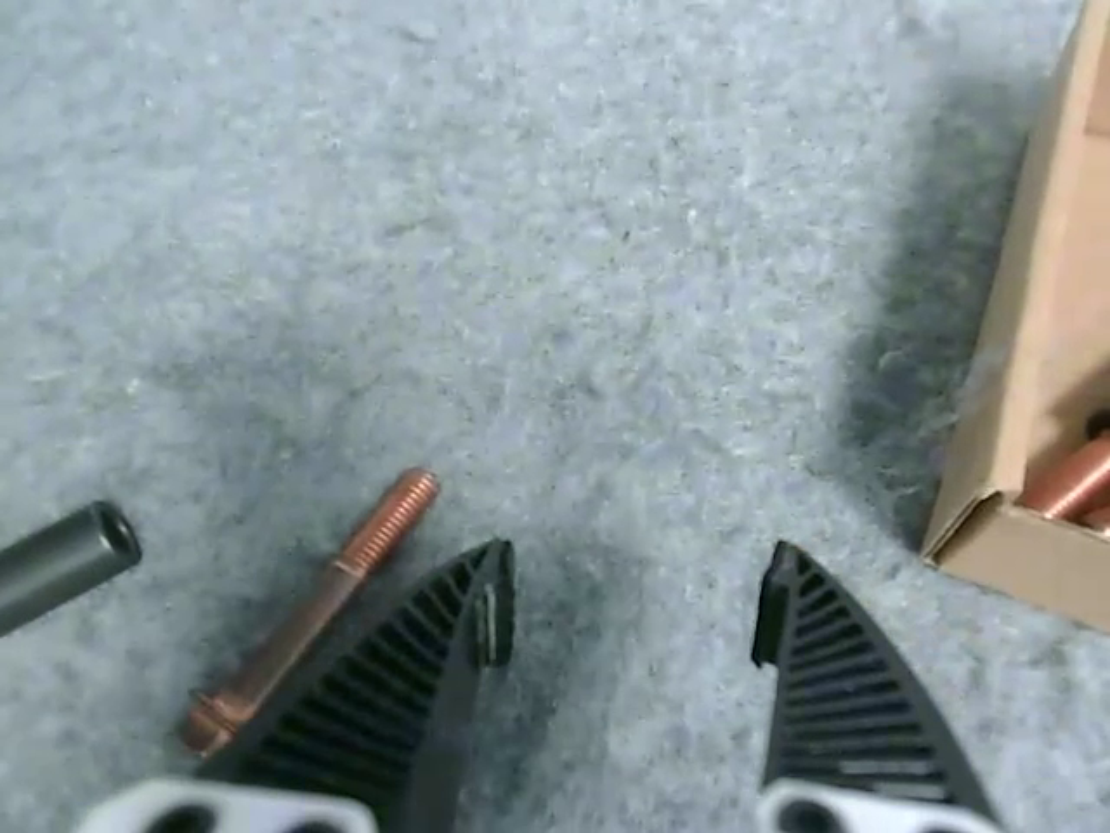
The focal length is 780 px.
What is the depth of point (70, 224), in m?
0.234
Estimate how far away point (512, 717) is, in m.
0.156
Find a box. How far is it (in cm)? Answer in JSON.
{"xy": [1039, 339], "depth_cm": 14.5}
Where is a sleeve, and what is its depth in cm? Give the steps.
Pixel: (61, 559)
Edges: (39, 530), (75, 598)
Span in the image = sqrt((75 - 39)**2 + (598 - 530)**2) = 77 px
Physical span ~ 1.7 cm
Depth = focal length * physical span / span in the image = 780 * 1.7 / 77 = 17.2 cm
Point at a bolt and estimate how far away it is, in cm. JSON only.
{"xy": [313, 608], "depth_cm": 16.4}
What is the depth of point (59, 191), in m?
0.241
